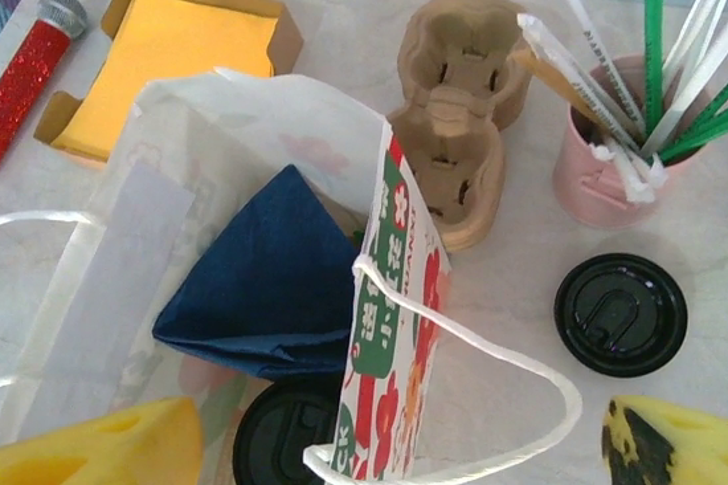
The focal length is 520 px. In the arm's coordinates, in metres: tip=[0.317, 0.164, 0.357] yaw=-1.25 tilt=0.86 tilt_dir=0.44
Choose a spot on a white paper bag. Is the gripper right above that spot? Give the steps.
White paper bag: at (121, 239)
Spot straight below the gripper: (462, 439)
Offset right in the image ≈ -0.139 m
Offset up in the image ≈ 0.083 m
Image right, in the arm's axes = (cos(yaw), sin(yaw)) = (cos(-1.25), sin(-1.25)) = (0.315, -0.949)
Image up, in the arm's axes = (-sin(yaw), cos(yaw)) = (0.949, 0.315)
Move = offset right × image right + offset up × image up = -0.139 × (0.315, -0.949) + 0.083 × (0.949, 0.315) = (0.035, 0.158) m
Target = tip + move = (0.317, 0.164) + (0.035, 0.158) = (0.352, 0.322) m
Distance to move = √(0.035² + 0.158²) = 0.162 m
Lined up (within 0.02 m)? 0.162 ≥ 0.02, so no
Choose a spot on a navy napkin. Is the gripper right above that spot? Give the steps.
Navy napkin: at (272, 272)
Spot straight below the gripper: (462, 439)
Offset right in the image ≈ -0.103 m
Offset up in the image ≈ 0.093 m
Image right, in the arm's axes = (cos(yaw), sin(yaw)) = (cos(-1.25), sin(-1.25)) = (0.315, -0.949)
Image up, in the arm's axes = (-sin(yaw), cos(yaw)) = (0.949, 0.315)
Move = offset right × image right + offset up × image up = -0.103 × (0.315, -0.949) + 0.093 × (0.949, 0.315) = (0.056, 0.127) m
Target = tip + move = (0.317, 0.164) + (0.056, 0.127) = (0.373, 0.291) m
Distance to move = √(0.056² + 0.127²) = 0.139 m
Lined up (within 0.02 m)? 0.139 ≥ 0.02, so no
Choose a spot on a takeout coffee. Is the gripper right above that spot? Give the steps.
Takeout coffee: at (286, 453)
Spot straight below the gripper: (462, 439)
Offset right in the image ≈ -0.099 m
Offset up in the image ≈ -0.007 m
Image right, in the arm's axes = (cos(yaw), sin(yaw)) = (cos(-1.25), sin(-1.25)) = (0.315, -0.949)
Image up, in the arm's axes = (-sin(yaw), cos(yaw)) = (0.949, 0.315)
Move = offset right × image right + offset up × image up = -0.099 × (0.315, -0.949) + (-0.007) × (0.949, 0.315) = (-0.038, 0.092) m
Target = tip + move = (0.317, 0.164) + (-0.038, 0.092) = (0.279, 0.256) m
Distance to move = √((-0.038)² + 0.092²) = 0.100 m
Lined up (within 0.02 m)? 0.100 ≥ 0.02, so no
